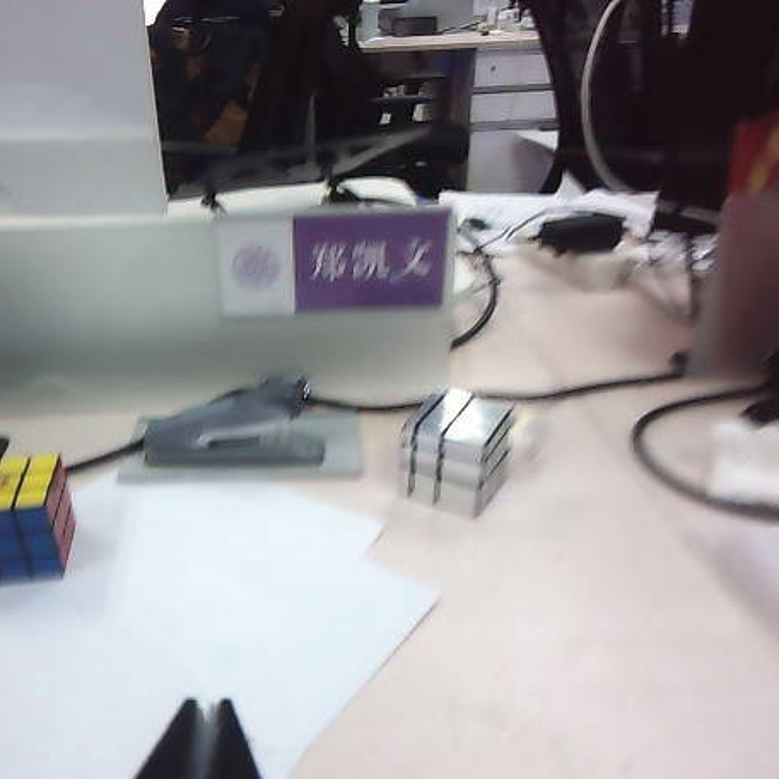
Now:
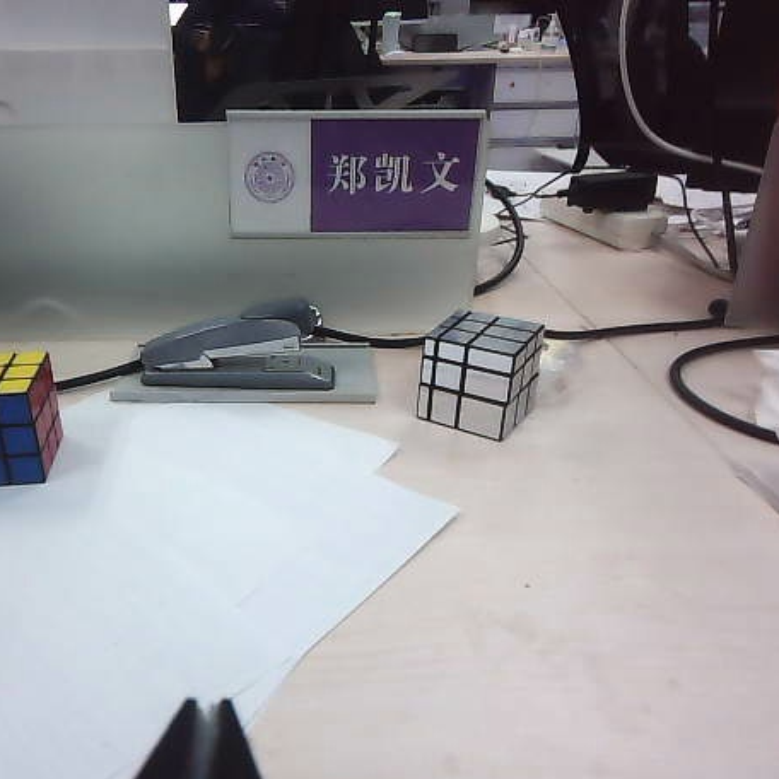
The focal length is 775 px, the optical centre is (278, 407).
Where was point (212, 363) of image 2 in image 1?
[211, 445]
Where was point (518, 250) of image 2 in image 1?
[493, 296]
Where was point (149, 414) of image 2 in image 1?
[154, 497]
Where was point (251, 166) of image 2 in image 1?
[238, 259]
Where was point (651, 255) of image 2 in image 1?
[618, 296]
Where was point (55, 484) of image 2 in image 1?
[72, 580]
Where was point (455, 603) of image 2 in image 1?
[435, 695]
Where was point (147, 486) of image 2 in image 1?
[157, 578]
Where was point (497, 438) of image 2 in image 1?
[473, 516]
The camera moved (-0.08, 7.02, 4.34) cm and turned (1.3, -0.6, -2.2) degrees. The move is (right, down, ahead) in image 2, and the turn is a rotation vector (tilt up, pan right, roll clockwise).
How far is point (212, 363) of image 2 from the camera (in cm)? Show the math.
In image 1: (211, 445)
Lens distortion: small
Without the rotation = (211, 445) rotated by (-1.3, 0.6, 2.2) degrees = (217, 460)
Shift in y = 460 - 363 = 97 px
Pixels from centre = 460 - 407 = 53 px
Depth = (focal length × move down - pixels from centre × move ahead) / shift = (775 × 7.02 - 53 × 4.34) / 97 = (5440.5 - 230.02) / 97 = 5210.48 / 97 = 53.7 cm
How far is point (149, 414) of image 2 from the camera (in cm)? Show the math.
In image 1: (154, 497)
Lens distortion: small
Without the rotation = (154, 497) rotated by (-1.3, 0.6, 2.2) degrees = (158, 510)
Shift in y = 510 - 414 = 96 px
Pixels from centre = 510 - 407 = 103 px
Depth = (focal length × move down - pixels from centre × move ahead) / shift = (775 × 7.02 - 103 × 4.34) / 96 = (5440.5 - 447.02) / 96 = 4993.48 / 96 = 52.0 cm
